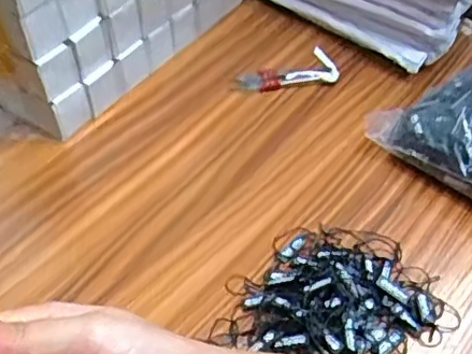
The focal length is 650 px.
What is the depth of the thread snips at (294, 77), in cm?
65.5
